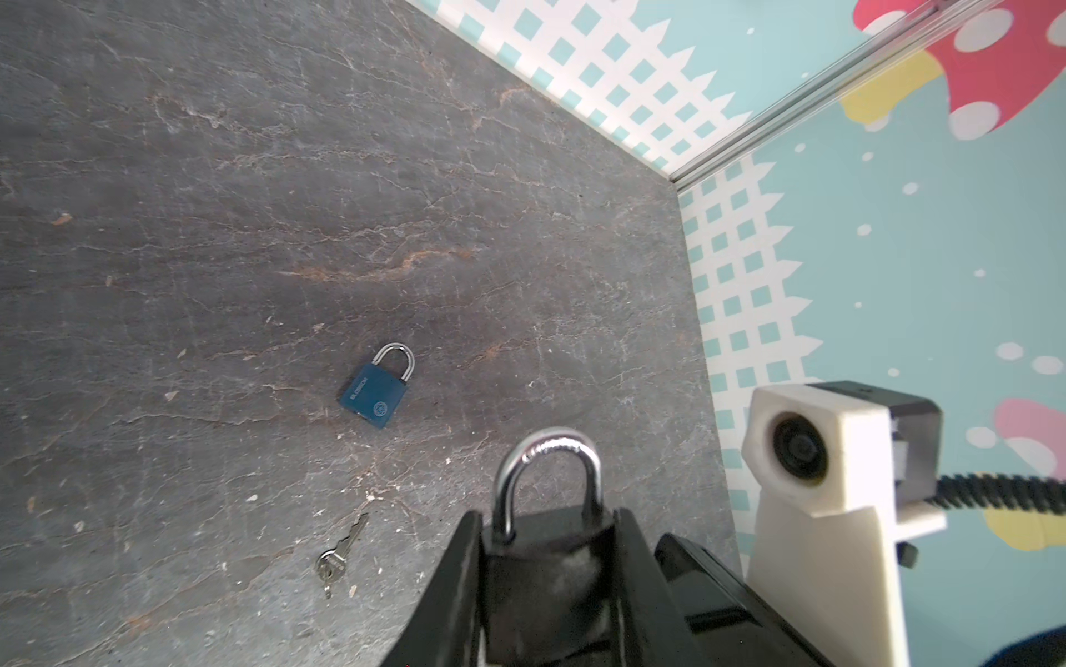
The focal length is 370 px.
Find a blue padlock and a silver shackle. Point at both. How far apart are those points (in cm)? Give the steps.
Blue padlock: pixel (372, 397), depth: about 28.2 cm
Silver shackle: pixel (557, 438), depth: about 8.9 cm
Difference across the image: about 13.4 cm
Depth difference = 28.2 - 8.9 = 19.3 cm
Distance = sqrt(difference across the image^2 + depth difference^2) = sqrt(13.4^2 + 19.3^2) = 23.5 cm
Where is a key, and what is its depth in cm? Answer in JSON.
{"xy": [331, 566], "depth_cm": 25.1}
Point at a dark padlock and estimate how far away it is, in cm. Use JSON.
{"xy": [549, 552], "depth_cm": 7.8}
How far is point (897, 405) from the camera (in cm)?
10.3
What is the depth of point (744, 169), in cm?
69.2
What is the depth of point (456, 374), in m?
0.35
